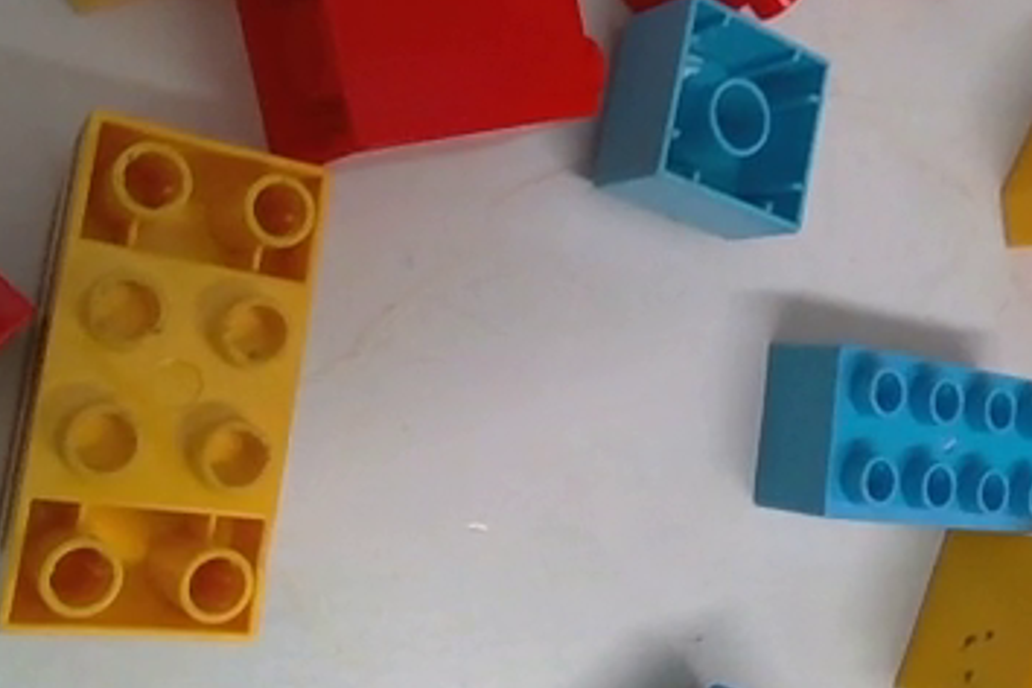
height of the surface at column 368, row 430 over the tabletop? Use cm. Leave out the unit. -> 0.0
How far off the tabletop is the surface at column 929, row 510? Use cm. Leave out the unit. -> 2.1
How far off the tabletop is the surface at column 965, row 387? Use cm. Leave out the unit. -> 1.9
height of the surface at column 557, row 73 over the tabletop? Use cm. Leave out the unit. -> 3.1
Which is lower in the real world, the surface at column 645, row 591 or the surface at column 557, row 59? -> surface at column 645, row 591
